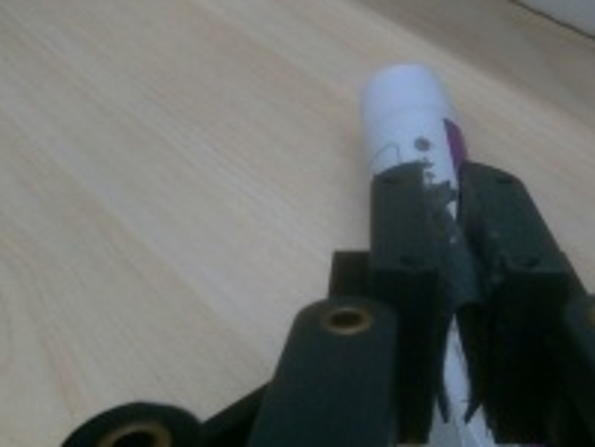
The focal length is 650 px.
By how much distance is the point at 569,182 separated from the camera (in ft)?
0.61

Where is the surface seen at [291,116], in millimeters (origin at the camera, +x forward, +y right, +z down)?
(215, -1, -36)

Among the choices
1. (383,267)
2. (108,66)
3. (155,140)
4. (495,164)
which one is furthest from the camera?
(108,66)

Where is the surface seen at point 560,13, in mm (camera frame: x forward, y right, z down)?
(215, 94, -75)

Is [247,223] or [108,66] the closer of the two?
[247,223]

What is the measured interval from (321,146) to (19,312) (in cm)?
9.8

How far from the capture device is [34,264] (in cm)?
19.9

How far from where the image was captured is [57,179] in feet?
0.70

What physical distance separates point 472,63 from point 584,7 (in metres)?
0.04

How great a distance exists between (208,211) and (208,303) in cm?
3.0

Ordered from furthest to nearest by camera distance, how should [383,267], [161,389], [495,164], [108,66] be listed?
[108,66] → [495,164] → [161,389] → [383,267]

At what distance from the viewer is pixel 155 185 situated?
8.17 inches

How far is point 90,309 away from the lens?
0.19m

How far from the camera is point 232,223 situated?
19.6 centimetres

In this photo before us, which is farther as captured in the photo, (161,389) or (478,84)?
(478,84)

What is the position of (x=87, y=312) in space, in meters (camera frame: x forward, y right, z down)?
(0.188, -0.057, 0.024)

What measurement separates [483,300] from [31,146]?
18.6 centimetres

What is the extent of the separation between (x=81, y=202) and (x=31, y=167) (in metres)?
0.03

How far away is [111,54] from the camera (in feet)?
0.80

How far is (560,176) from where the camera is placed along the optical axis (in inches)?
7.39

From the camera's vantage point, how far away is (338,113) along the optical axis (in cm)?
21.3

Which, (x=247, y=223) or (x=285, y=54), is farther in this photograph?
(x=285, y=54)

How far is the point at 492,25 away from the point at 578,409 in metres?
0.19
